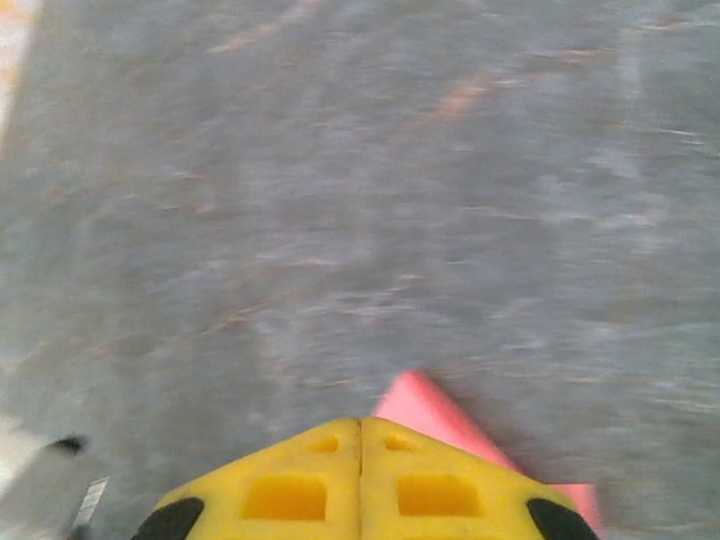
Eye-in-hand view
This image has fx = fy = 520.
how far between the spot at column 406, row 52 and the spot at column 586, row 496
I need it in inches.
Answer: 7.1
how far between the spot at column 208, row 365 and the spot at column 175, row 432
I need it in inches.
Answer: 1.7
how far between the spot at column 363, row 180 and the spot at column 388, row 103
I need it in inches.
Answer: 1.4
